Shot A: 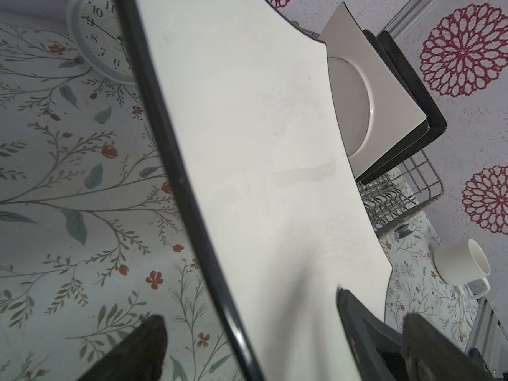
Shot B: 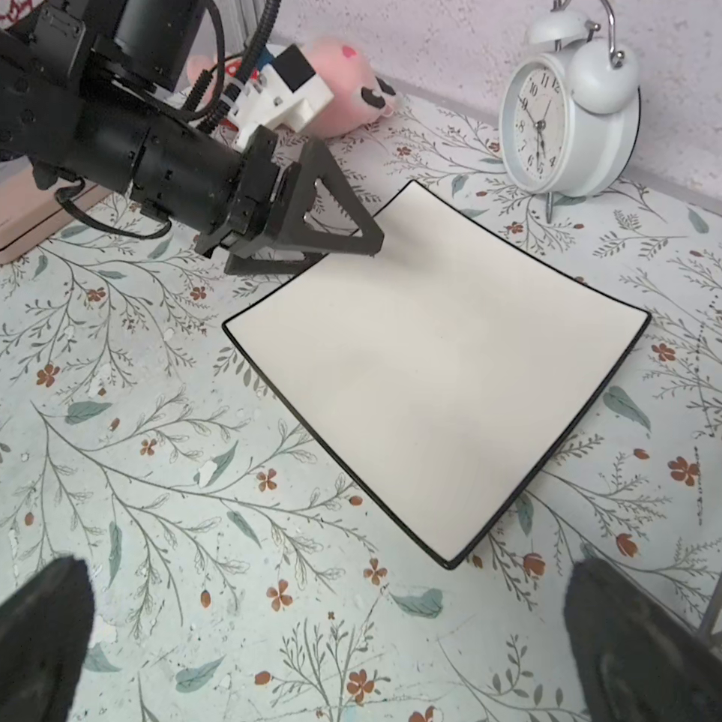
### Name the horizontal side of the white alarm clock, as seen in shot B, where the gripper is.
Left.

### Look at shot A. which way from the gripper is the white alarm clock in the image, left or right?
Left.

